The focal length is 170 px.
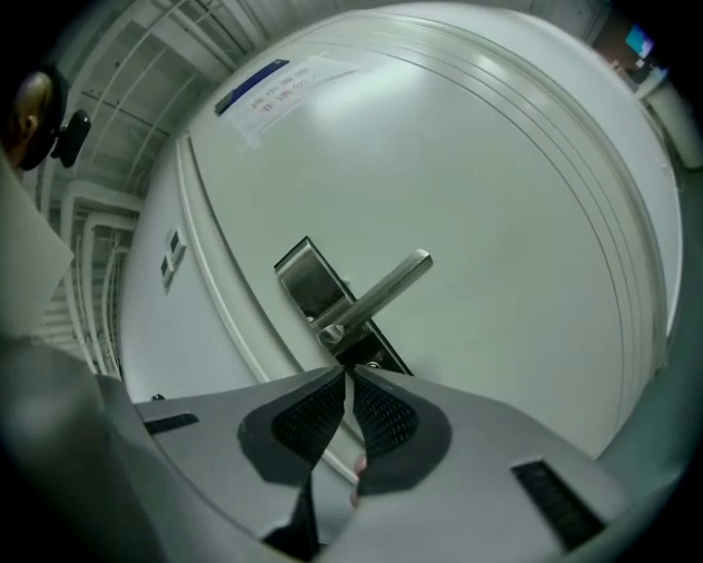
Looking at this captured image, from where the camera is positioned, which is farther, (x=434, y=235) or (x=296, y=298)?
(x=296, y=298)

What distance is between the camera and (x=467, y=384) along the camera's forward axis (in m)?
0.18

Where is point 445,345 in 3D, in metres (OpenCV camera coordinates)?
(0.118, 0.080, 0.188)

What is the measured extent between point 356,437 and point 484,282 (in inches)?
12.01

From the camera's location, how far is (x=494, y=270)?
0.582 feet

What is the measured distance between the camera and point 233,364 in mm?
301

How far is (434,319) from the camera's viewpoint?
19.2 cm

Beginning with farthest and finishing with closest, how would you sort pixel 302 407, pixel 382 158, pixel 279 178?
pixel 279 178 > pixel 382 158 > pixel 302 407

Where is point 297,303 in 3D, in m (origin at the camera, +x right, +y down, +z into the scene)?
(-0.073, 0.029, 0.221)

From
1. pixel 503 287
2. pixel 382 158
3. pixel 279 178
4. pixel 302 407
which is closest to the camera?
pixel 302 407

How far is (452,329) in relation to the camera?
0.19 m

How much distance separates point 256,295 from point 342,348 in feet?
0.52

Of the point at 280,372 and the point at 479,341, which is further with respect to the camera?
the point at 280,372

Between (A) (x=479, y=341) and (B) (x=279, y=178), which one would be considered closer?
(A) (x=479, y=341)

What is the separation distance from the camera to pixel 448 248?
0.626 ft

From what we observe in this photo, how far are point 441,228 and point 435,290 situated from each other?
7.9 centimetres

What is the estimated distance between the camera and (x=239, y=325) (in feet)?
0.89

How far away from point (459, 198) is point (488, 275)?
0.11 metres

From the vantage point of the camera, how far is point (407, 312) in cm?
19.9

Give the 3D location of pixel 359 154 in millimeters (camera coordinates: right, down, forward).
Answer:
(12, -191, 217)

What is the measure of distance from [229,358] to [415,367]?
37.1 cm

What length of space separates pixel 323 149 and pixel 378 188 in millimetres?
121

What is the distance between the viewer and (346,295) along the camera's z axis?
0.21 metres
